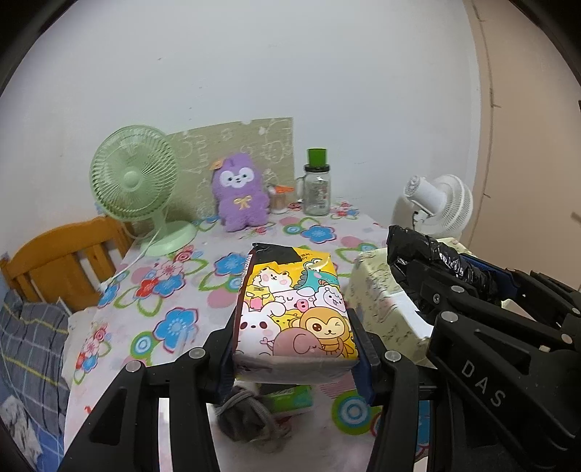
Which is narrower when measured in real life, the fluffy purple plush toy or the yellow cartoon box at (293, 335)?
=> the yellow cartoon box
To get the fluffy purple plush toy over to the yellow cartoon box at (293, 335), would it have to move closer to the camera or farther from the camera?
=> closer
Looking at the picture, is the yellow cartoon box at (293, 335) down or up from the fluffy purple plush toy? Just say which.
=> down
